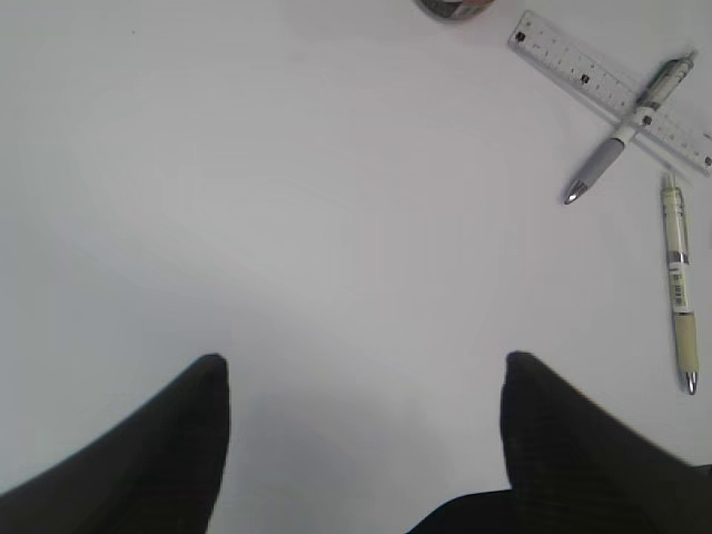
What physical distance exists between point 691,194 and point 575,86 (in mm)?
108

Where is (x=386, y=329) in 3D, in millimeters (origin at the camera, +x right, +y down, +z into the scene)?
(17, 46, 313)

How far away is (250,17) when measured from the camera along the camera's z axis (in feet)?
0.999

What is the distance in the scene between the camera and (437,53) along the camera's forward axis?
330 millimetres

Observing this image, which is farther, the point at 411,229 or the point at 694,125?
the point at 694,125

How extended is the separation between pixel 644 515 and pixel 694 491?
0.033 feet

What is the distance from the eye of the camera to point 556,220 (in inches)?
13.51

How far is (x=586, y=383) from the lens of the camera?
1.120ft

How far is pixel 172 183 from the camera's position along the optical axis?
29.0 cm

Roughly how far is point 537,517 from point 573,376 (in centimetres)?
26.1

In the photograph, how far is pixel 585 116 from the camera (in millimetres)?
352

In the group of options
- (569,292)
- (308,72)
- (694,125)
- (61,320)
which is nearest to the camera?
(61,320)

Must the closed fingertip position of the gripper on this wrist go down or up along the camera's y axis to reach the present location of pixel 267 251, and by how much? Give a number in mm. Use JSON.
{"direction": "up", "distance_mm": 30}

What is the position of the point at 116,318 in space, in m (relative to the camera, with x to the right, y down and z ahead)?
(-0.122, 0.035, 0.280)

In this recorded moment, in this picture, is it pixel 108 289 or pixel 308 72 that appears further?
pixel 308 72

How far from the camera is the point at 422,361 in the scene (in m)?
0.317

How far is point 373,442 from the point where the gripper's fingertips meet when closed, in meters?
0.202

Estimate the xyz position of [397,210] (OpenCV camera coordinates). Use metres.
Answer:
(0.024, -0.022, 0.319)

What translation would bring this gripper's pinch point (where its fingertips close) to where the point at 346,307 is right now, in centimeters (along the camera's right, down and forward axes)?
(-0.8, 0.1, 18.8)

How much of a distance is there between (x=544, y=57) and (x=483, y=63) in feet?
0.139

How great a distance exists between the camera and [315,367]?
0.302 m

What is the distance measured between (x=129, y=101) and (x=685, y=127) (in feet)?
1.135

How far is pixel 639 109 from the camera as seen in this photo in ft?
1.159

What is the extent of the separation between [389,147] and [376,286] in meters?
0.082

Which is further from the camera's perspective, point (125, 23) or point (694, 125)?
point (694, 125)

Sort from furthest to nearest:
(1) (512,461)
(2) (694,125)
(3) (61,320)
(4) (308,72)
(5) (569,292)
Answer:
1. (2) (694,125)
2. (5) (569,292)
3. (4) (308,72)
4. (3) (61,320)
5. (1) (512,461)

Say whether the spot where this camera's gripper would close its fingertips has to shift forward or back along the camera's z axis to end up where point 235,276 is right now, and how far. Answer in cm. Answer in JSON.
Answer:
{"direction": "forward", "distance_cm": 17.4}
